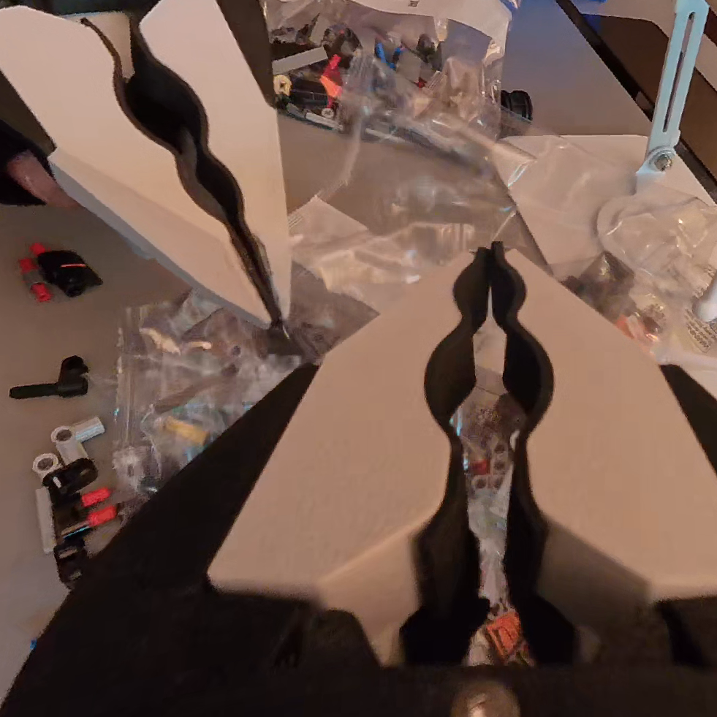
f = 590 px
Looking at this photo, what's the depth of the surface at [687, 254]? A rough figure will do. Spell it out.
twenty-nine centimetres
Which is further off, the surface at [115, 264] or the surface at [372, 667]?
the surface at [115, 264]
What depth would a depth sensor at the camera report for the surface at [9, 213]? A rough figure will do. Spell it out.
thirty-one centimetres
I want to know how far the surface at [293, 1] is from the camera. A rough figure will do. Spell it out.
forty centimetres
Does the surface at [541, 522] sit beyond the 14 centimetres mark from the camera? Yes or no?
no
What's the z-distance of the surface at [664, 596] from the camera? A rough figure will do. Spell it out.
six centimetres
